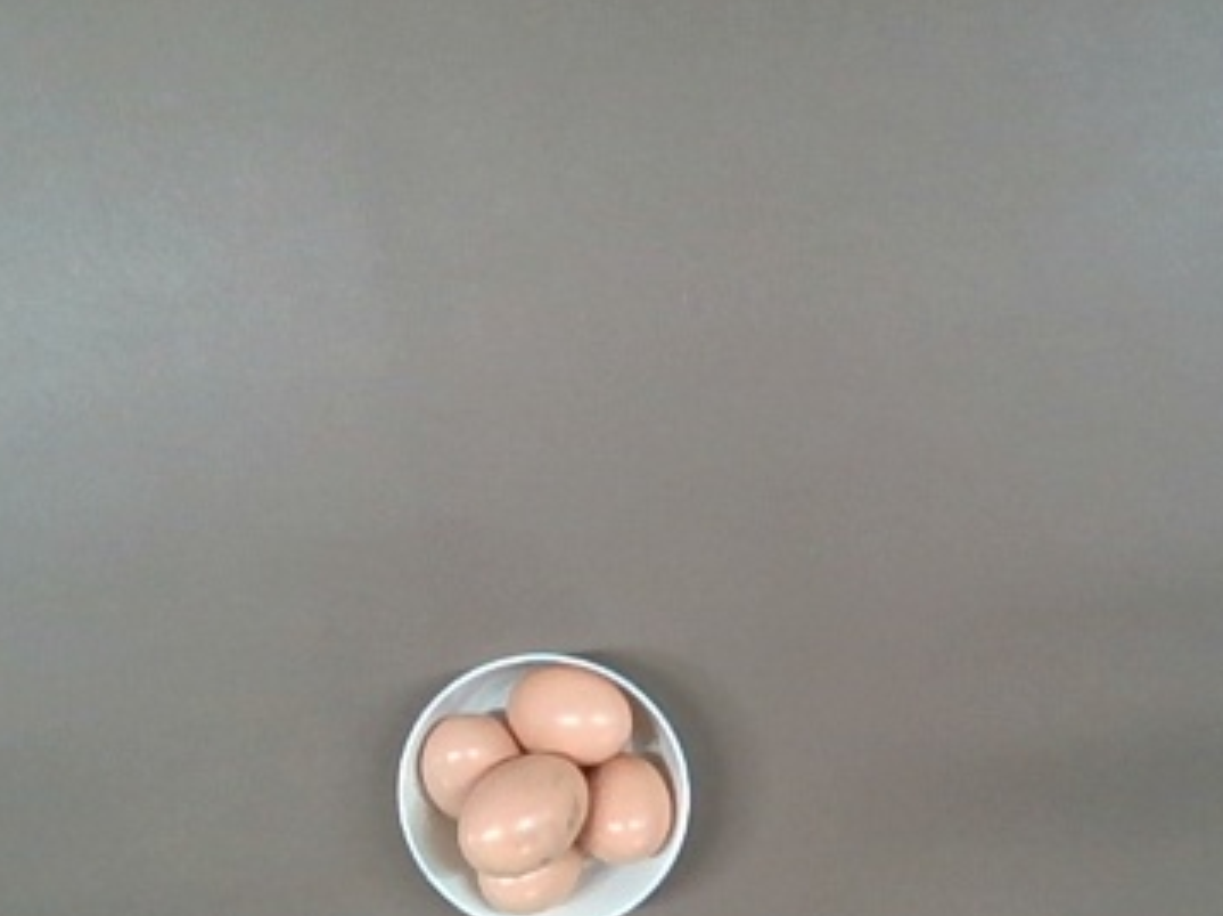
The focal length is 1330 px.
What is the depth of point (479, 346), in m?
0.558
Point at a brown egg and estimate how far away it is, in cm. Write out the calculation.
Pixel: (520, 822)
Edge pixels: (459, 815), (585, 815)
Span in pixels = 585 - 459 = 126 px
Actual span ≈ 5.0 cm
Distance = focal length · actual span / span in pixels = 1330 · 5.0 / 126 = 52.8 cm
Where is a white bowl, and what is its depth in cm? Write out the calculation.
Pixel: (613, 890)
Edge pixels: (397, 794), (688, 794)
Span in pixels = 688 - 397 = 291 px
Actual span ≈ 12.0 cm
Distance = focal length · actual span / span in pixels = 1330 · 12.0 / 291 = 54.8 cm
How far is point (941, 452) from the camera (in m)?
0.562
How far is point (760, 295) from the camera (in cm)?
55.2
